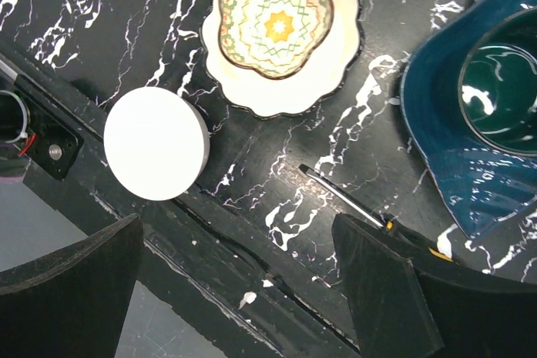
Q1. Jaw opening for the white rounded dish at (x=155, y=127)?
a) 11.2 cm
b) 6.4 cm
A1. a

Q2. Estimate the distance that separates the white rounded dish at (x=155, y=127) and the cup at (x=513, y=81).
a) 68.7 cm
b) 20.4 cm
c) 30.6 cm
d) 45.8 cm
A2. c

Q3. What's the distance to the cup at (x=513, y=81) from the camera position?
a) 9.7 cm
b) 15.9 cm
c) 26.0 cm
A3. c

